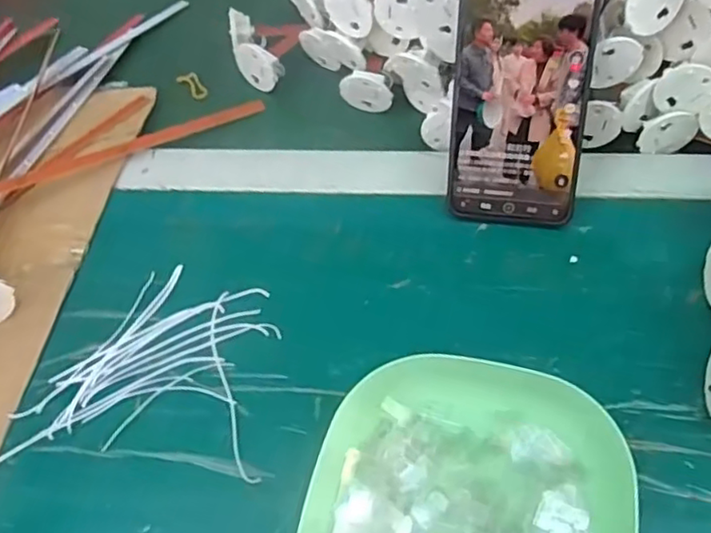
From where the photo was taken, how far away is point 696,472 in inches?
11.72

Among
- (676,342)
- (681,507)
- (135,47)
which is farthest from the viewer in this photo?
(135,47)

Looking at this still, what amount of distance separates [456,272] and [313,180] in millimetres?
124

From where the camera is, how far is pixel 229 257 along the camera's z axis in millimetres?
403

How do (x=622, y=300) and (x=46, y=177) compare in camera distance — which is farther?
(x=46, y=177)

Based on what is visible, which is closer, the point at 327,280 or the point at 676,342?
the point at 676,342

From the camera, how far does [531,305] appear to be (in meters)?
0.36

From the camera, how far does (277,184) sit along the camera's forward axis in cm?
43.9

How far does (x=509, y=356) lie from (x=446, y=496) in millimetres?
82

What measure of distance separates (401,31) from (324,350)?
0.735 feet

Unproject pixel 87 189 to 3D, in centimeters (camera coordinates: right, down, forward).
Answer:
(-18.2, -5.3, 44.9)

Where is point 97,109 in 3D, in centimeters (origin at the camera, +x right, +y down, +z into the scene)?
(-19.6, -12.1, 50.0)

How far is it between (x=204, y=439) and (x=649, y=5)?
345mm

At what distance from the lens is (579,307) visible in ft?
1.16

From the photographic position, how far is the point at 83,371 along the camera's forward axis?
37.6cm

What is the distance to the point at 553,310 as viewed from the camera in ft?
1.16

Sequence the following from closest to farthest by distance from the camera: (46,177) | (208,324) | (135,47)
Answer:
1. (208,324)
2. (46,177)
3. (135,47)

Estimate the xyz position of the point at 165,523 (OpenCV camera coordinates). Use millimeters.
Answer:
(-93, 128, 328)

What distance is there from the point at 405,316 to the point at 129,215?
201 mm

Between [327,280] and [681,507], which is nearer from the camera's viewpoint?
[681,507]

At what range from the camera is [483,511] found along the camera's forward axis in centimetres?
30.0

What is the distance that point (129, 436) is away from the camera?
352 mm

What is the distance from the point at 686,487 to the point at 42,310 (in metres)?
0.37
